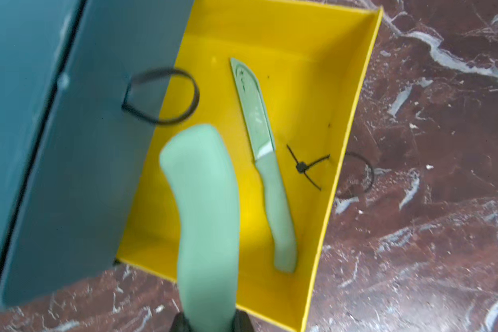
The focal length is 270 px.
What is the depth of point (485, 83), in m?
0.257
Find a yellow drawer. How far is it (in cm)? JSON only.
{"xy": [305, 45], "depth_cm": 20.9}
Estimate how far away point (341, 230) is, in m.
0.274
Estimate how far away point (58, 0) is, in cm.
10.5
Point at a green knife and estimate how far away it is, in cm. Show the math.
Pixel: (249, 88)
Opposite edges: (244, 64), (290, 272)
Apparent size = sqrt((290 - 244)**2 + (272 - 64)**2) = 213 px
Physical size ~ 16.1 cm
Depth = focal length * physical size / apparent size = 270 * 16.1 / 213 = 20.4 cm
